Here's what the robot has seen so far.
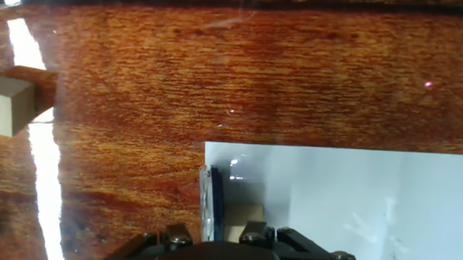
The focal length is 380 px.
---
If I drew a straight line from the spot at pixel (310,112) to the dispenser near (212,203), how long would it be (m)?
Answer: Around 0.097 m.
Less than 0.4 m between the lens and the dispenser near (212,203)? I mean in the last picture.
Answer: yep
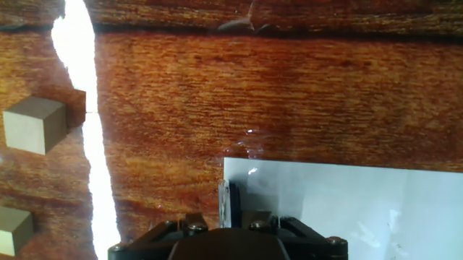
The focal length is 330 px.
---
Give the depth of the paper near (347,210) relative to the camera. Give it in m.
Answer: About 0.284 m.
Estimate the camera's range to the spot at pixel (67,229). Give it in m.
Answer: 0.322 m from the camera.
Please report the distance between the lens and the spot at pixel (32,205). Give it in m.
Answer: It's 0.311 m away.
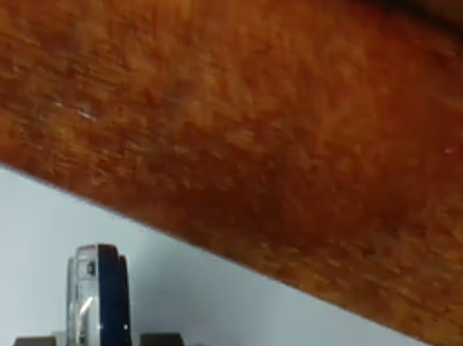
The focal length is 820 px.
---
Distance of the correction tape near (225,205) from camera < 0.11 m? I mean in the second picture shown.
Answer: nope
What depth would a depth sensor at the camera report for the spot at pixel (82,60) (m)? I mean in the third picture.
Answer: Estimated at 0.271 m.
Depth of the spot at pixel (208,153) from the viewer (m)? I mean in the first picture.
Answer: 0.296 m or so.
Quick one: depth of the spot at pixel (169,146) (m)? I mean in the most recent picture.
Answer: Its depth is about 0.276 m.
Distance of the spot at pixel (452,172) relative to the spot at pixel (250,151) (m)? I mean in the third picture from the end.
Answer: Looks like 0.152 m.
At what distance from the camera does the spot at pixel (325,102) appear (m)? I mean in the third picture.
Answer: It's about 0.285 m away.
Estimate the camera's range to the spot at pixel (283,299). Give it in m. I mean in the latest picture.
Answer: Roughly 0.283 m from the viewpoint.
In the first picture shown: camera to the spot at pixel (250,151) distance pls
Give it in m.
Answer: The spot at pixel (250,151) sits about 0.294 m away.
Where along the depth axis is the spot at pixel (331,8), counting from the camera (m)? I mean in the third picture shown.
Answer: 0.284 m, roughly.
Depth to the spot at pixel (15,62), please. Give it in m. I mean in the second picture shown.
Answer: 0.249 m, roughly.
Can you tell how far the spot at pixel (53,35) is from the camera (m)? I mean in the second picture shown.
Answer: It's 0.238 m away.
